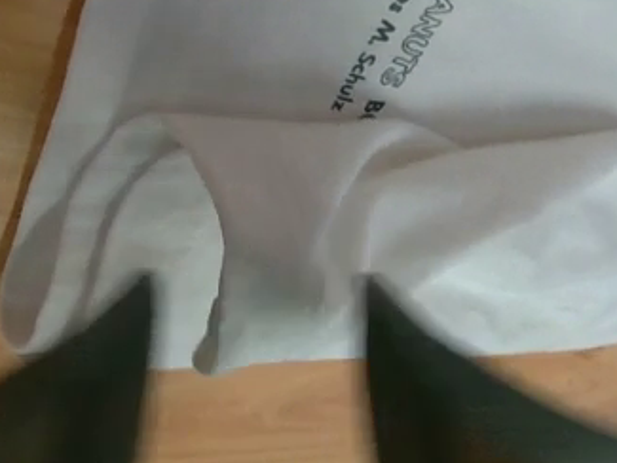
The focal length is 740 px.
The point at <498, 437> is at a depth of 7.3 cm.
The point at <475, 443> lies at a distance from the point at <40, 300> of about 13.9 cm.
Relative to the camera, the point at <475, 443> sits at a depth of 7.4 cm.
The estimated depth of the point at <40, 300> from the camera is 18.5 cm.
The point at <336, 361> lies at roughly 28.4 cm from the camera.
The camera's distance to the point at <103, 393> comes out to 10.2 cm.
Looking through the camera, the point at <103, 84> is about 14.4 cm away.
